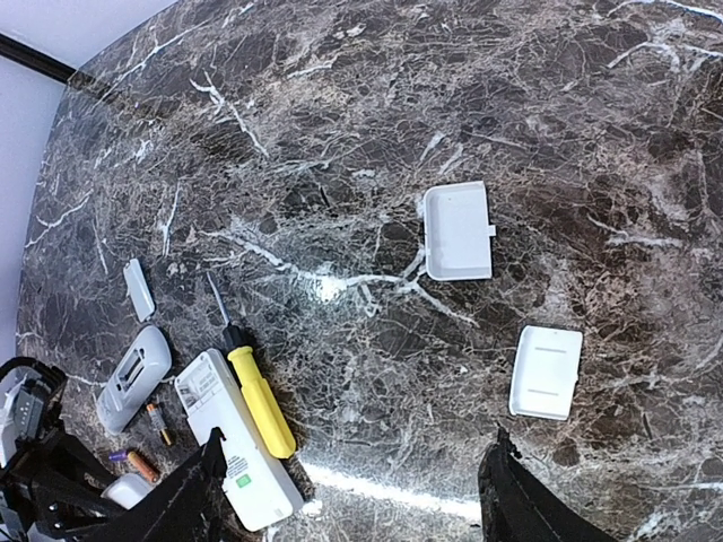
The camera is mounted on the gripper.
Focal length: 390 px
Left or right: where is the yellow-handled screwdriver at <262, 403> relative to the jaws?
Left.
Left or right: where is the small white cover at <548, 352> relative to the jaws?
Right.
Left or right: where is the orange-gold battery at <149, 473> relative to the jaws?
Left.
Compute the distance along the gripper's forward axis from the finger tips to the yellow-handled screwdriver at <262, 403>. Roughly is fine.
Approx. 5 inches.
if the hand moves 2.3 inches straight ahead, does it still fall short of the small white cover at <548, 352>
True or false?
True.
I'm the arm. In my wrist camera, how far is the orange-gold battery at <149, 473> above or below where I'm pointing? Roughly is fine.
Down: 8 inches.
